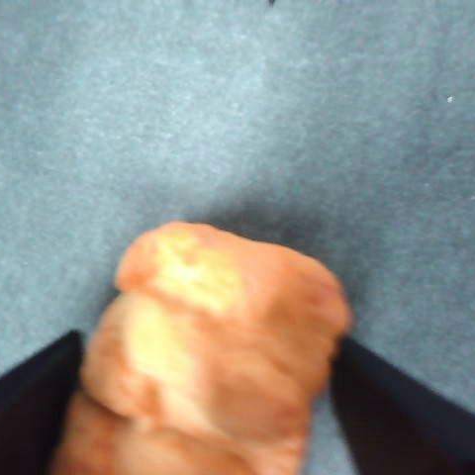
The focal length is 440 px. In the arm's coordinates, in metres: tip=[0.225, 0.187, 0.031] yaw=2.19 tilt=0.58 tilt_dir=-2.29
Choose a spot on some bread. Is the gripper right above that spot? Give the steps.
Bread: pixel (214, 298)
Going straight down, the gripper lands at: (205, 343)
Gap right in the picture ≈ 0.005 m
Gap up in the picture ≈ 0.011 m
Picture right, in the arm's axes = (cos(yaw), sin(yaw)) = (cos(2.19), sin(2.19)) = (-0.580, 0.814)
Picture up, in the arm's axes = (-sin(yaw), cos(yaw)) = (-0.814, -0.580)
Move = gap right * picture right + gap up * picture up = 0.005 * (-0.580, 0.814) + 0.011 * (-0.814, -0.580) = (-0.012, -0.002) m
Goal = tip + move = (0.225, 0.187) + (-0.012, -0.002) = (0.213, 0.185) m
Distance to move = sqrt((-0.012)^2 + (-0.002)^2) = 0.012 m
Lined up (within 0.02 m)? 0.012 < 0.02, so yes
